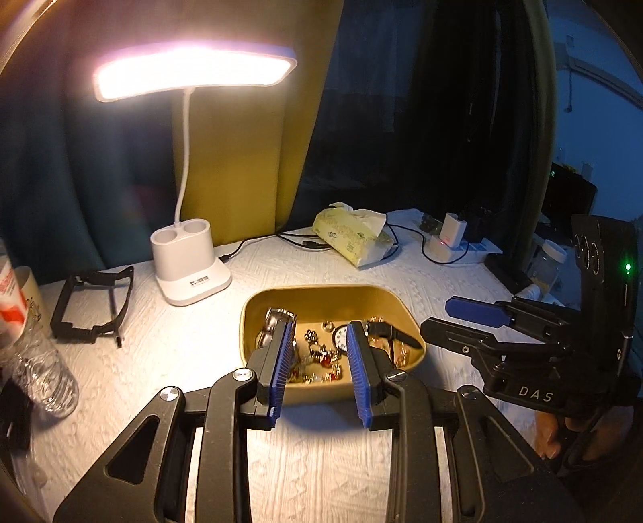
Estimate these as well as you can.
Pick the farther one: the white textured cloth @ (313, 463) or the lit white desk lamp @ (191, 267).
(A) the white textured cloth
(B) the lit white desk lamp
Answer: (B) the lit white desk lamp
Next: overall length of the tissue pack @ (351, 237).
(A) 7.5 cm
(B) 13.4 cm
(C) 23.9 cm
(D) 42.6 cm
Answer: (B) 13.4 cm
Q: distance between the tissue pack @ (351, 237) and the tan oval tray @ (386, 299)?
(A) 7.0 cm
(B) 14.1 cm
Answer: (B) 14.1 cm
